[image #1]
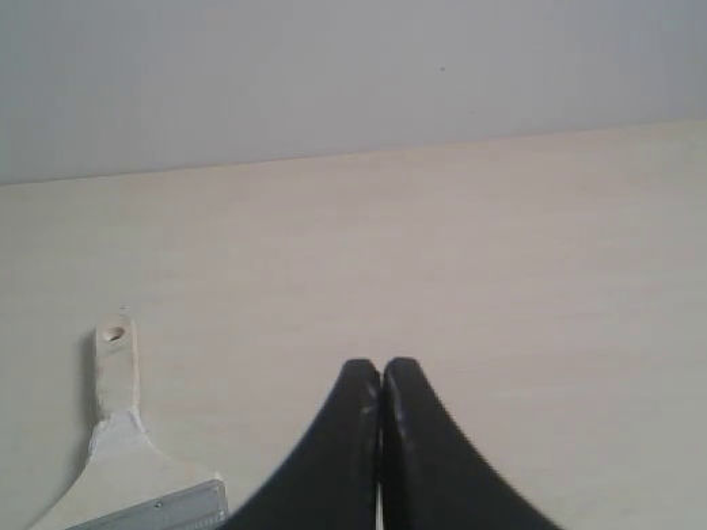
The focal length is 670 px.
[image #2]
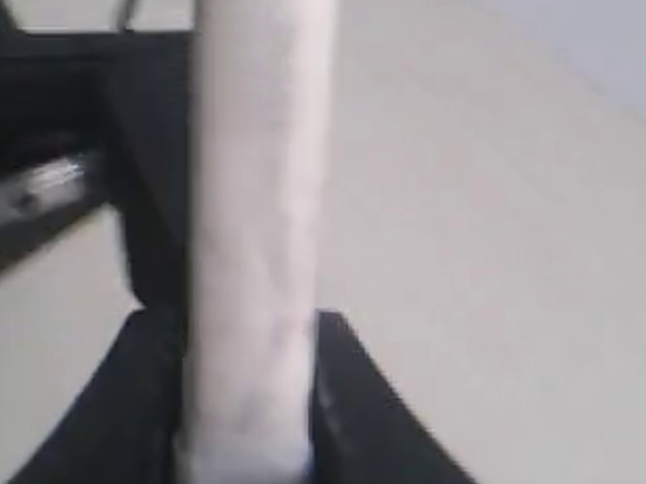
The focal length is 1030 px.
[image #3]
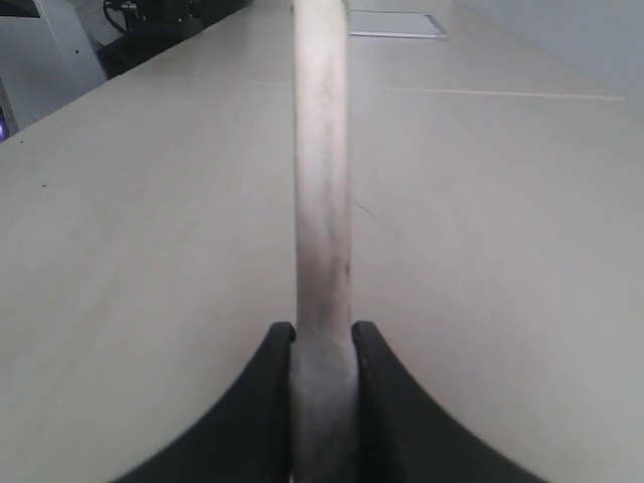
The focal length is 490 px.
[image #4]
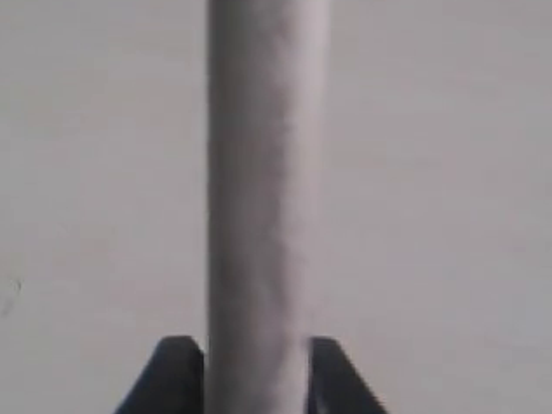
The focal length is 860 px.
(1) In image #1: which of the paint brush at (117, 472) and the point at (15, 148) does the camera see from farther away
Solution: point at (15, 148)
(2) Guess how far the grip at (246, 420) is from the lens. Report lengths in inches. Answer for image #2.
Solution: 3.5
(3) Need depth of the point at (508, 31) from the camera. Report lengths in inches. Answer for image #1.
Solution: 24.5
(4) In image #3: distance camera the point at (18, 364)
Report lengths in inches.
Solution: 9.1
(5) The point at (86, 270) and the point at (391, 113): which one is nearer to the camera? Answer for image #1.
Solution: point at (86, 270)
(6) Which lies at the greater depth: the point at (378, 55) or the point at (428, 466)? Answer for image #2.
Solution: point at (378, 55)
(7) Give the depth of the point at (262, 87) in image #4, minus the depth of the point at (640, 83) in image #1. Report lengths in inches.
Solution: -23.1
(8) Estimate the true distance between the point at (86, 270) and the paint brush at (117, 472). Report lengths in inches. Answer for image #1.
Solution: 8.4
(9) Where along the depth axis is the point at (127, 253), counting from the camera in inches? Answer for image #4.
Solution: 10.6
